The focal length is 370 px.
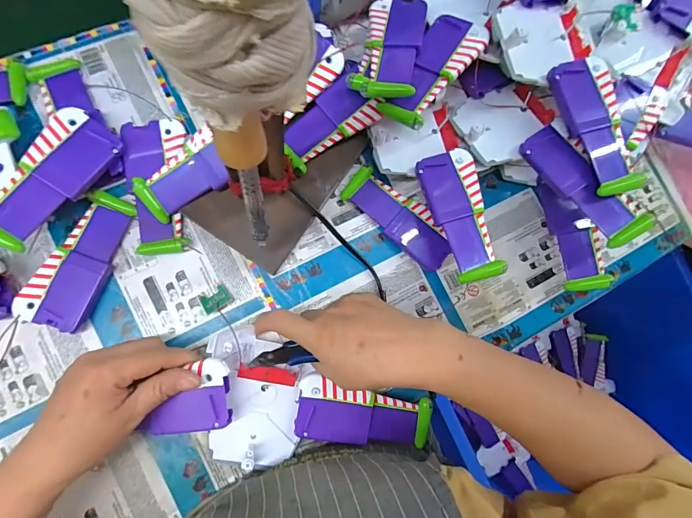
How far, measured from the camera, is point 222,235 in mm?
330

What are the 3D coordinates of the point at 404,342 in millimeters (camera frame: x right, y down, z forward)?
(42, 60, 268)

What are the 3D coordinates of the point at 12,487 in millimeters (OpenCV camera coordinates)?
(-209, 143, 233)

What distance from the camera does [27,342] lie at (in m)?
0.312

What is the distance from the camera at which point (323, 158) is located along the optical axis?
1.156ft

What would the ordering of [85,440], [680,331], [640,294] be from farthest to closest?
[640,294] > [680,331] > [85,440]

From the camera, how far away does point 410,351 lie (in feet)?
0.867

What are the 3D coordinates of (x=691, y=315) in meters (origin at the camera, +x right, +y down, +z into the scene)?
(0.587, 0.097, 0.634)

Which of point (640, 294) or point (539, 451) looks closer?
point (539, 451)

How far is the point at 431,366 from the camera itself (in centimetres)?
25.8

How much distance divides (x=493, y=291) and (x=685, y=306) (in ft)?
1.705

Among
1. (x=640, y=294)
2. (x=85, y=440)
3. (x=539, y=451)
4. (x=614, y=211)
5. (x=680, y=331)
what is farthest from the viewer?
(x=640, y=294)

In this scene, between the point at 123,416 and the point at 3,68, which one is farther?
the point at 3,68

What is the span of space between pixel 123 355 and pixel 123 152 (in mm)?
175

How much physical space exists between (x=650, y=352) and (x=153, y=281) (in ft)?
2.997

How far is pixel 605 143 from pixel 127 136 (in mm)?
411

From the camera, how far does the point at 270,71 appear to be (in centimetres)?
11.8

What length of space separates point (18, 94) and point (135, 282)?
0.193m

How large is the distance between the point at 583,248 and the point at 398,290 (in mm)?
177

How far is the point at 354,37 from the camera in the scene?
0.385 metres

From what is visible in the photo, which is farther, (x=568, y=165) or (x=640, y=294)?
(x=640, y=294)

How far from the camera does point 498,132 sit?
351 mm

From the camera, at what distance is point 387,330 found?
0.904 ft
